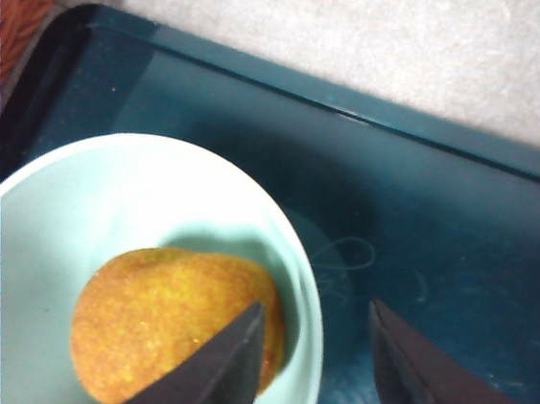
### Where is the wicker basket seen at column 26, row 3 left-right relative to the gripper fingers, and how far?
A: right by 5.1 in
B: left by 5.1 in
B

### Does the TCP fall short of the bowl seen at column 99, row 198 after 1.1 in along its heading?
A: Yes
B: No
A

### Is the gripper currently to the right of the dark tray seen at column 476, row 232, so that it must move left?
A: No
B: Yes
A

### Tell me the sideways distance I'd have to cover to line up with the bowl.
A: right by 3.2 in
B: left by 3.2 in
B

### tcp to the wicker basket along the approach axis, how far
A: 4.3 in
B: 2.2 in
A

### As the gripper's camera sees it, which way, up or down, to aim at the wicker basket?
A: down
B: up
B

